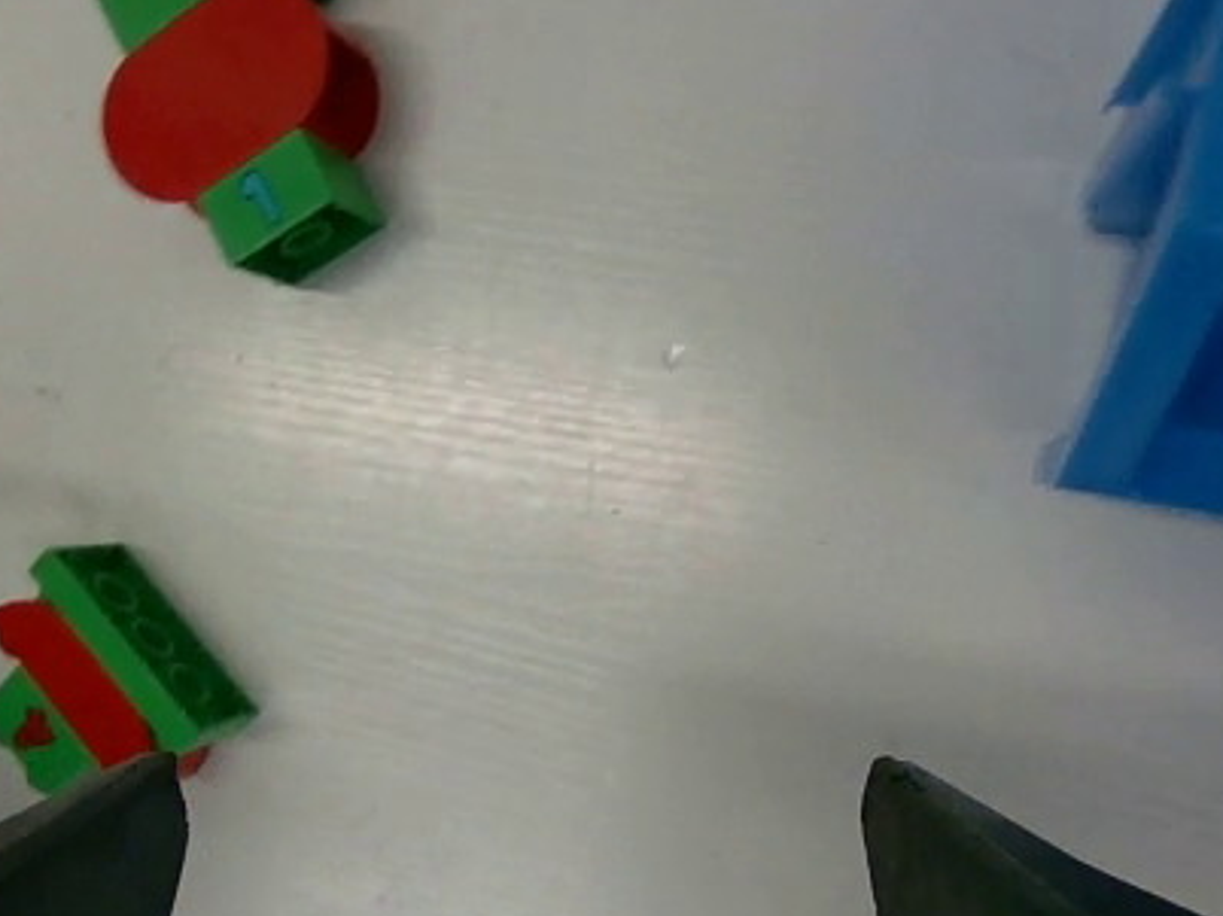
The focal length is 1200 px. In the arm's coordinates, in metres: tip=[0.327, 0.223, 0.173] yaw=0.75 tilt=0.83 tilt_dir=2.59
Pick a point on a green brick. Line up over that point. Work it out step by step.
Green brick: pixel (299, 202)
Going straight down, the gripper lands at: (720, 663)
Gap right in the picture ≈ -0.094 m
Gap up in the picture ≈ 0.109 m
Picture right, in the arm's axes = (cos(yaw), sin(yaw)) = (cos(0.75), sin(0.75)) = (0.732, 0.682)
Picture up, in the arm's axes = (-sin(yaw), cos(yaw)) = (-0.682, 0.732)
Move = gap right × picture right + gap up × picture up = -0.094 × (0.732, 0.682) + 0.109 × (-0.682, 0.732) = (-0.143, 0.016) m
New position = tip + move = (0.327, 0.223) + (-0.143, 0.016) = (0.184, 0.239) m
Distance to move = √((-0.143)² + 0.016²) = 0.144 m
Lined up to begin with (within 0.02 m)? 0.144 ≥ 0.02, so no
